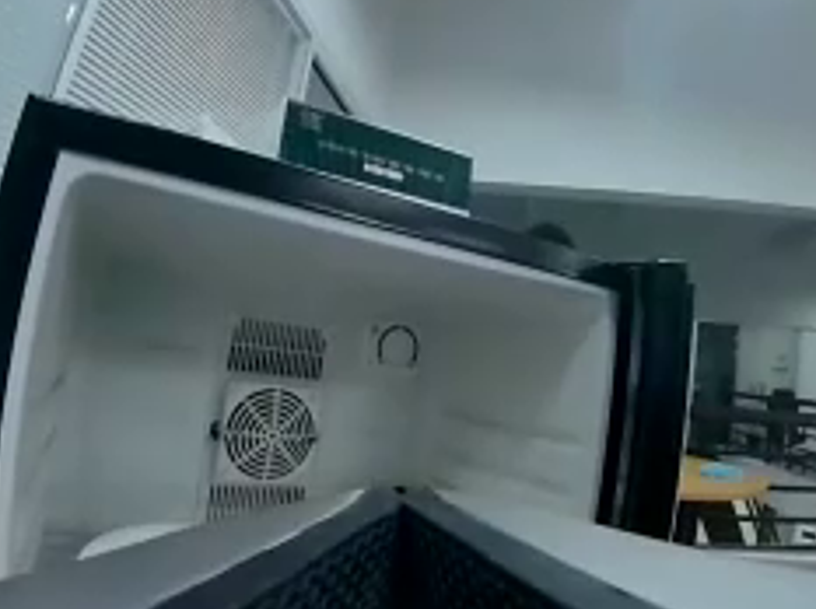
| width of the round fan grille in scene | 8.0 cm |
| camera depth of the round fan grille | 43.9 cm |
